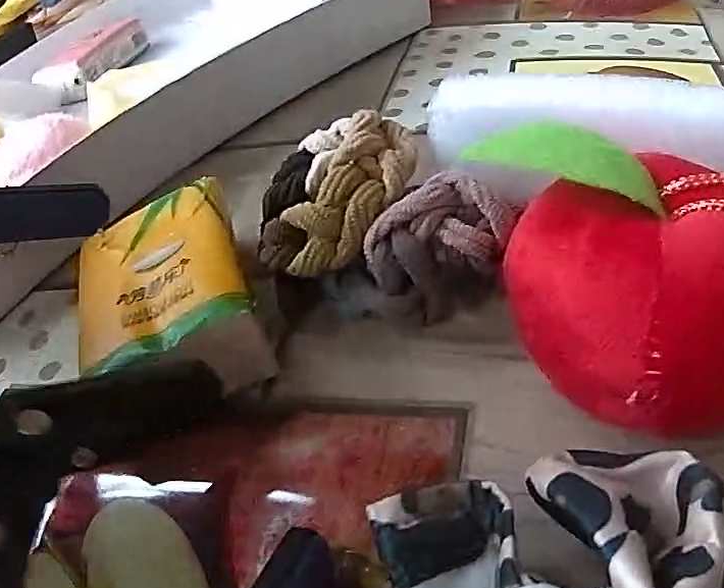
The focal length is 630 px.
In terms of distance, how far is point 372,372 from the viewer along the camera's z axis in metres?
0.16

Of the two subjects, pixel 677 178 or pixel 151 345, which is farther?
pixel 151 345

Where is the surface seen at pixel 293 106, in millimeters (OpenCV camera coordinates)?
(-35, -88, 288)

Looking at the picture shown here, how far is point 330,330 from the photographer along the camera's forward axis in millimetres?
174

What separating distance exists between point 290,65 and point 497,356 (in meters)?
0.19

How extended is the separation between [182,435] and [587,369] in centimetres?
10.4

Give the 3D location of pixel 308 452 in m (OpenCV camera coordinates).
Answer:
(-0.013, 0.037, 0.146)

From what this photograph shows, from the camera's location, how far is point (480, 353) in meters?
0.16

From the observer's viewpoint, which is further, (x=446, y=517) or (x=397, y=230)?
(x=397, y=230)

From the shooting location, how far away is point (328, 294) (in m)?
0.17

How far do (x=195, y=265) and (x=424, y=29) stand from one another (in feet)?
0.76

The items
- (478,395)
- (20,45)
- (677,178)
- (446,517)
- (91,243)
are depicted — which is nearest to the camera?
(446,517)

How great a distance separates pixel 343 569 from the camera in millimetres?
122

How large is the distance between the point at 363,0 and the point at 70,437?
248 millimetres

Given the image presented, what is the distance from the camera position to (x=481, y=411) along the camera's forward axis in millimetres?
143

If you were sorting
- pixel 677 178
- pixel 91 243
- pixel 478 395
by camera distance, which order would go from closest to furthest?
1. pixel 677 178
2. pixel 478 395
3. pixel 91 243

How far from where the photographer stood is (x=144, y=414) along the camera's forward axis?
0.13 metres

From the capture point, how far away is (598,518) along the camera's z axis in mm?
83

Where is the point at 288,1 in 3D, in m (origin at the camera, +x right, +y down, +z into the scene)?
(-0.058, -0.196, 0.391)

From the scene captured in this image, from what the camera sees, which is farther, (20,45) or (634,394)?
(20,45)

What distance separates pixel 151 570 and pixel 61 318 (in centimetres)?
11.3

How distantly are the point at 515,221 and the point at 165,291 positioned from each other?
0.09 meters

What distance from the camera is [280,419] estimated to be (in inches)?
6.10
